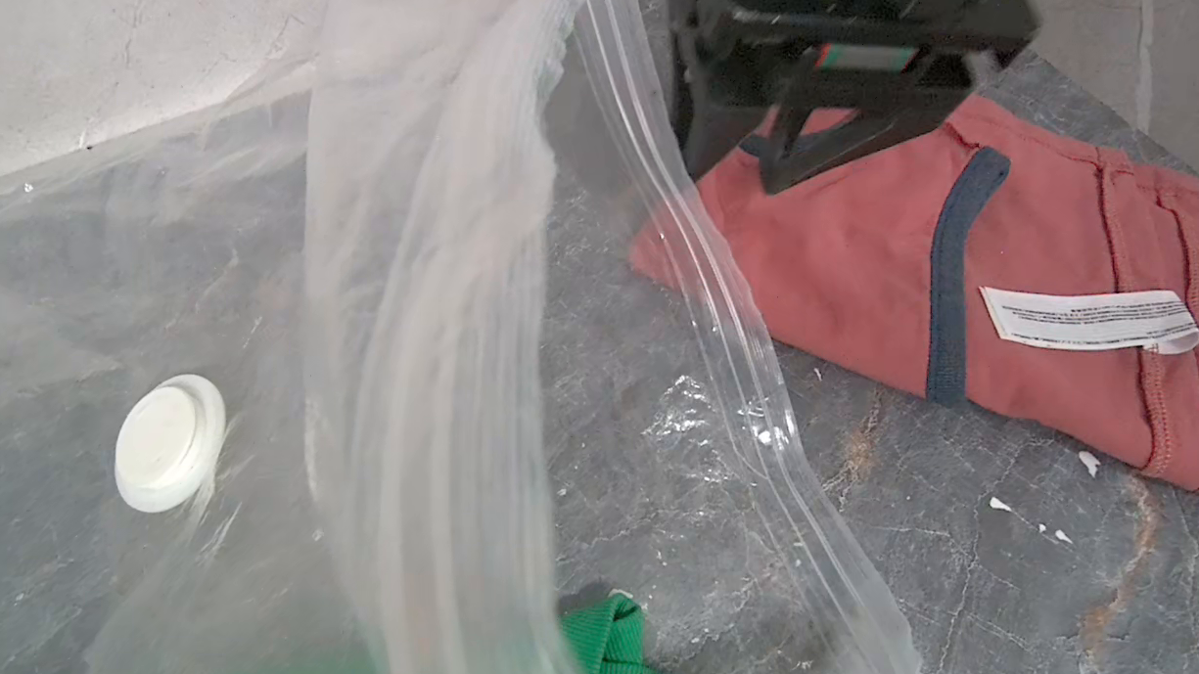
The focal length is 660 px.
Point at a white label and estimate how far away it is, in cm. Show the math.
Pixel: (1149, 322)
Edges: (992, 319), (1195, 323)
Size in the image = √((1195 − 992)² + (323 − 319)²) = 203 px
Physical size ≈ 9.3 cm
Depth = focal length × physical size / size in the image = 660 × 9.3 / 203 = 30.2 cm
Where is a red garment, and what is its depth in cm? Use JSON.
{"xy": [1090, 224], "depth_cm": 32.3}
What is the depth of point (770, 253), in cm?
32.0
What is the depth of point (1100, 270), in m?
0.310
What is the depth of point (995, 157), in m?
0.345
